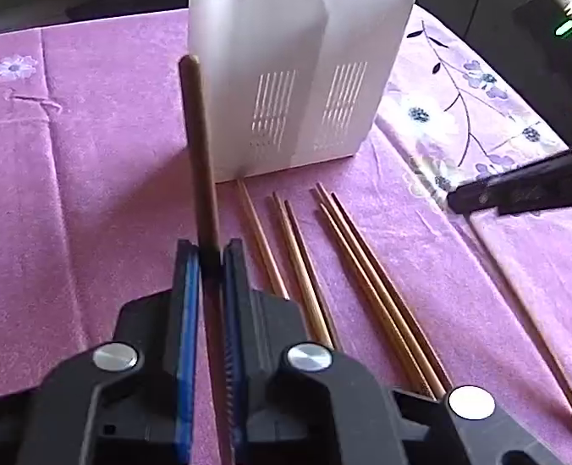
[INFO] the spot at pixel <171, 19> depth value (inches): 19.7
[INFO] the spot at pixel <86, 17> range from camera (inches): 66.3
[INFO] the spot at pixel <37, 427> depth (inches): 2.6
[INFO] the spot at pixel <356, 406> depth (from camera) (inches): 3.0
